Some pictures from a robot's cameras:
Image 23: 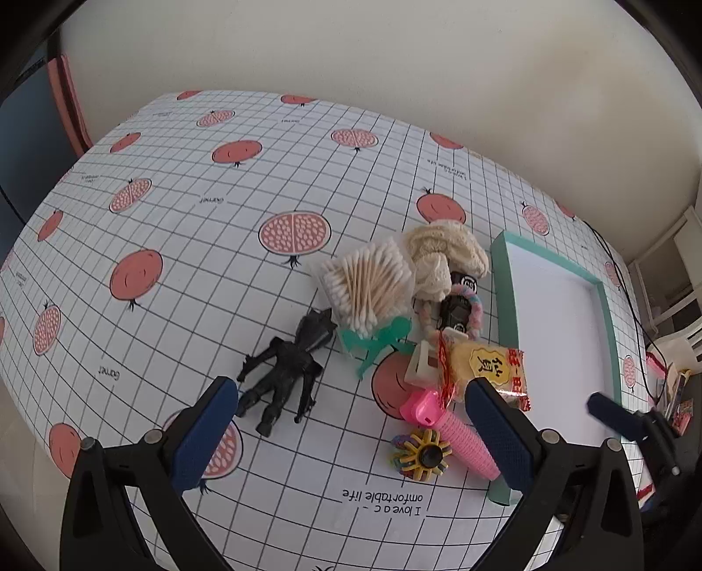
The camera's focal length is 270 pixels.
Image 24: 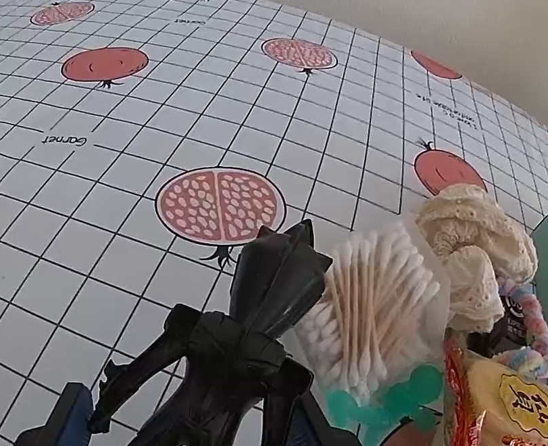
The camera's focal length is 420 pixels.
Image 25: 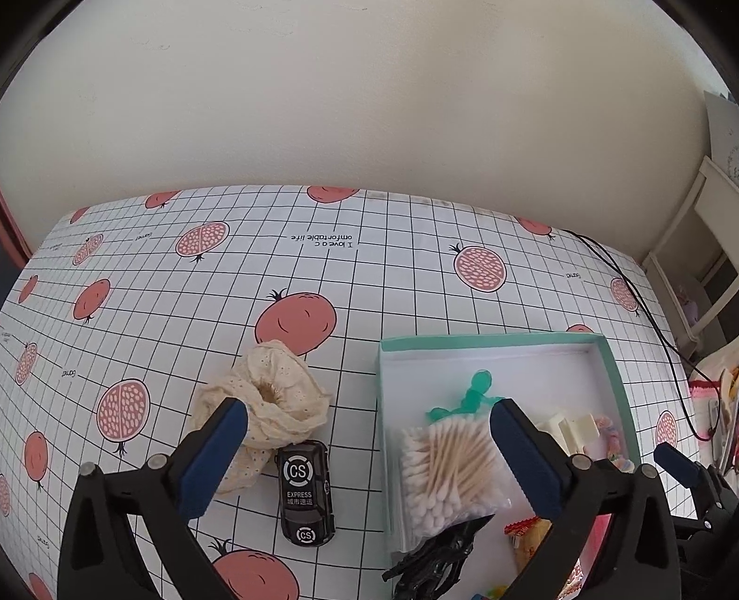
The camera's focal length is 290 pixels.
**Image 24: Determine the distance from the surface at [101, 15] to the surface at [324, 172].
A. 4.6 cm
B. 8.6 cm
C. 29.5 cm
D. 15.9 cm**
C

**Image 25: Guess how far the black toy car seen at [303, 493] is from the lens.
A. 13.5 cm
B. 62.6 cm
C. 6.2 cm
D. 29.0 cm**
A

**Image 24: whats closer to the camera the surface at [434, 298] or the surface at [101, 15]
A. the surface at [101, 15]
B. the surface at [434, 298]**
B

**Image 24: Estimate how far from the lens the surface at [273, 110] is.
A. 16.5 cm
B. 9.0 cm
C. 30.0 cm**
C

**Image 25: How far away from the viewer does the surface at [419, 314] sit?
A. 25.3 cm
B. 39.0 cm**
A

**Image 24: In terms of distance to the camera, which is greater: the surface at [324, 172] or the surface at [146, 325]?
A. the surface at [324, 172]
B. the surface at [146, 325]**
A

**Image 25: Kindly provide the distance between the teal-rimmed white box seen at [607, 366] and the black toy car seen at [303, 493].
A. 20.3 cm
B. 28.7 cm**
B

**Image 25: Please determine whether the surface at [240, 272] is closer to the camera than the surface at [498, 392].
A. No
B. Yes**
A

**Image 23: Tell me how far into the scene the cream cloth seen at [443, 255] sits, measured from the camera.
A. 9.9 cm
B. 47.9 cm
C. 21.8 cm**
C

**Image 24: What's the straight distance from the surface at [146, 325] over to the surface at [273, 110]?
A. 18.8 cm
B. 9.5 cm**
A

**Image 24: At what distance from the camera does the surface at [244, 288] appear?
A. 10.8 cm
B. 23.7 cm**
A

